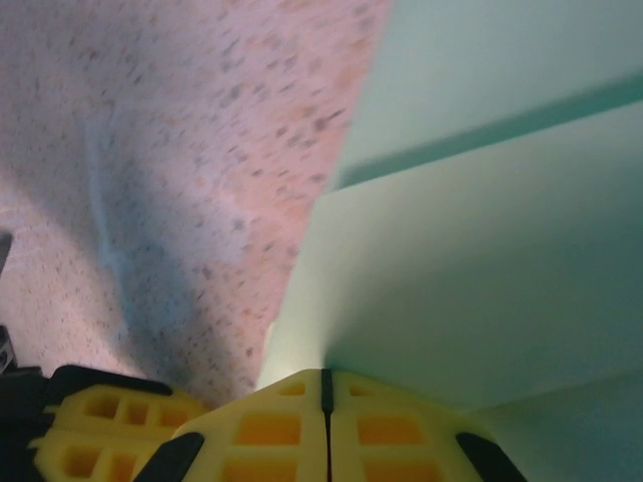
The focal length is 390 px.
Input: What's the depth of the surface at x=246, y=211 in this frame? Reply in plain English.
Output: Maybe 0.109 m.
Input: What's the depth of the surface at x=495, y=249 in this frame? Reply in plain English.
Output: Maybe 0.061 m.
Input: What's the depth of the surface at x=398, y=360 in this frame? Reply in plain English.
Output: Maybe 0.077 m.
Input: What's the depth of the surface at x=366, y=337 in this frame? Reply in plain English.
Output: Maybe 0.081 m.
Input: What's the depth of the surface at x=539, y=202 in this frame? Reply in plain English.
Output: Maybe 0.056 m.
Input: What's the depth of the surface at x=364, y=29 in this frame? Reply in plain English.
Output: Maybe 0.074 m.
Input: I want to know how far the surface at x=366, y=337 is from the surface at x=131, y=190. Reply in plain English.
Output: Best guess: 0.113 m.
